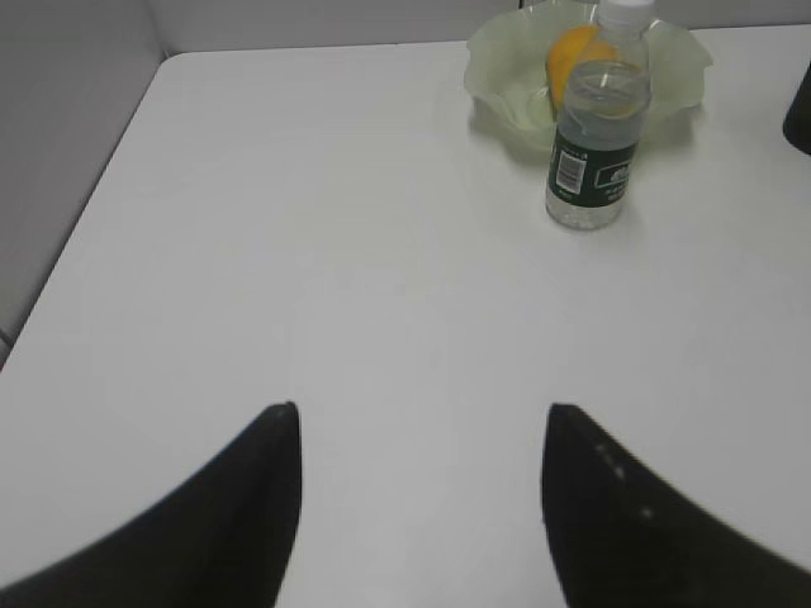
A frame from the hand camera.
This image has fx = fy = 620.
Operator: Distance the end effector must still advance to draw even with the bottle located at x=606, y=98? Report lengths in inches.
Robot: 12.6 in.
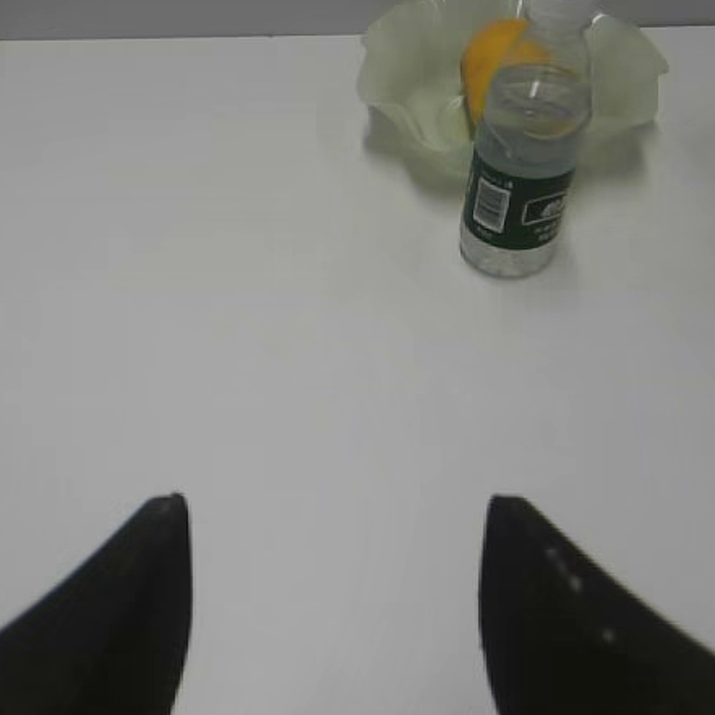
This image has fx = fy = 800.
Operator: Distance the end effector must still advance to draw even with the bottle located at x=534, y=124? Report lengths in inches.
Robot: 12.8 in.
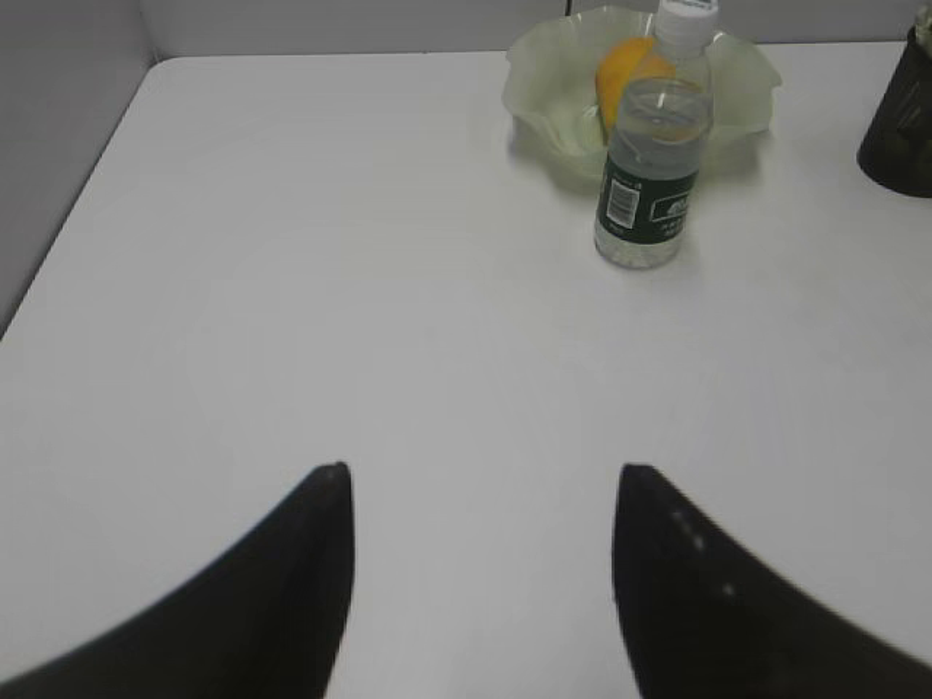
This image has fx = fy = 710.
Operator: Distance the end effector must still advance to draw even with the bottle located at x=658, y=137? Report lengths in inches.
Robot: 12.9 in.
